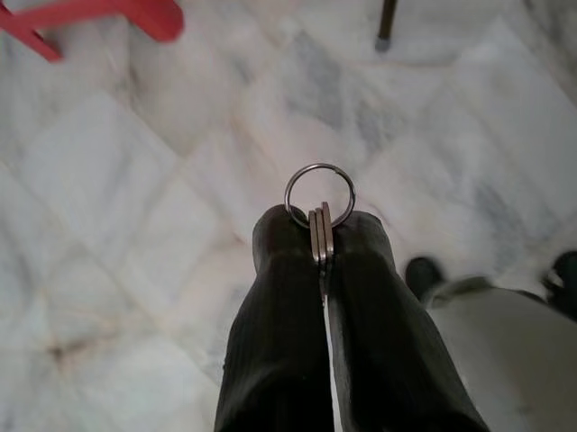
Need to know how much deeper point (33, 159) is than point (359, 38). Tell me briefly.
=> It's 20.3 cm farther away.
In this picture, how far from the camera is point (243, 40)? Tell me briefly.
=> Roughly 70.2 cm from the viewpoint.
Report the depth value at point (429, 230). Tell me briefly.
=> Roughly 62.7 cm from the viewpoint.
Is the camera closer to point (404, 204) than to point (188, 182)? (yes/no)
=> Yes
